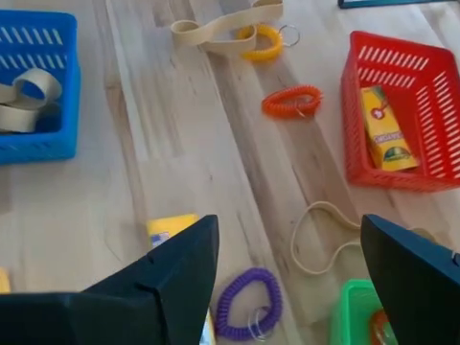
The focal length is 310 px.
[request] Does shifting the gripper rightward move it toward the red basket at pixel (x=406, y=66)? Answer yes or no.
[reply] Yes
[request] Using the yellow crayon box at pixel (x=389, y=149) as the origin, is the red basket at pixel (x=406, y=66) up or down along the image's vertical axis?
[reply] Up
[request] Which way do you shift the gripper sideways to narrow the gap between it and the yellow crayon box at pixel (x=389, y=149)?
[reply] Right
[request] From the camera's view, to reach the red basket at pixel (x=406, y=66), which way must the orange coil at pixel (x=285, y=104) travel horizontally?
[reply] Right
